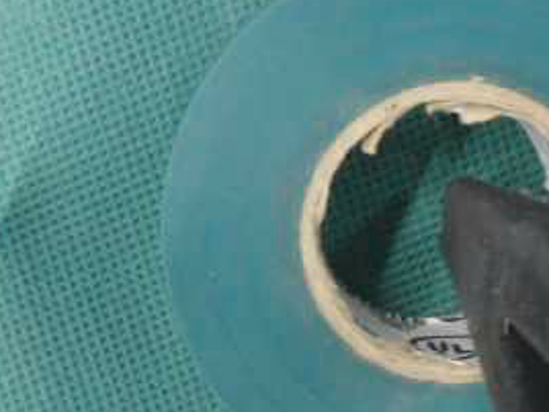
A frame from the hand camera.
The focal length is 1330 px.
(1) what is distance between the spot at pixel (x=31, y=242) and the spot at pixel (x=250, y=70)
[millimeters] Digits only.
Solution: 40
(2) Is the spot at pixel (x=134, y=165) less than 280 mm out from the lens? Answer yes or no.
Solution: Yes.
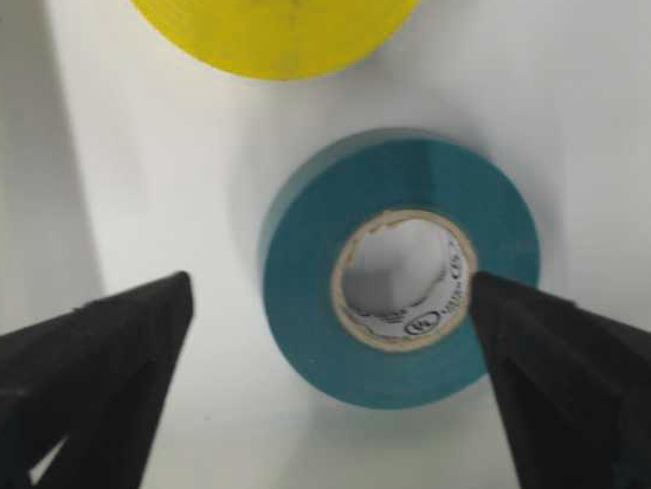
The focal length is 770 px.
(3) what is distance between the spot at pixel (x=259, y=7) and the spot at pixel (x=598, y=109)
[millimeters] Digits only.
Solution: 96
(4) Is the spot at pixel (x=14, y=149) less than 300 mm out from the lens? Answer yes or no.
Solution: Yes.
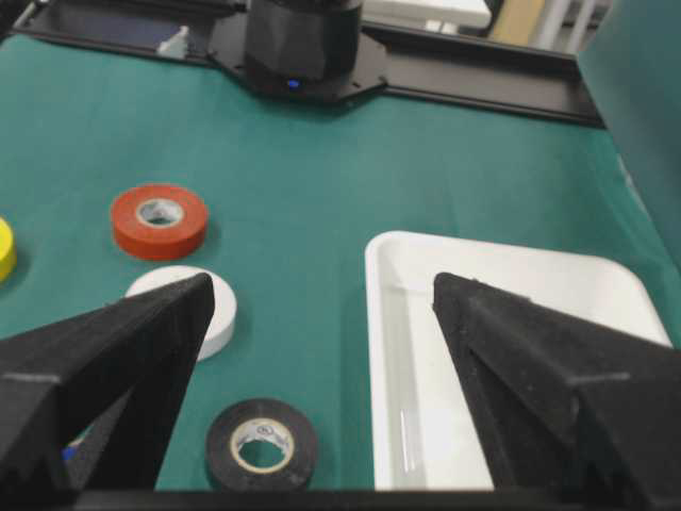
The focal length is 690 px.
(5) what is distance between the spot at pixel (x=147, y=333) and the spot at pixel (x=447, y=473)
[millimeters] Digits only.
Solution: 350
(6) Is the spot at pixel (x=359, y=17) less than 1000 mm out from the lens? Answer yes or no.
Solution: Yes.
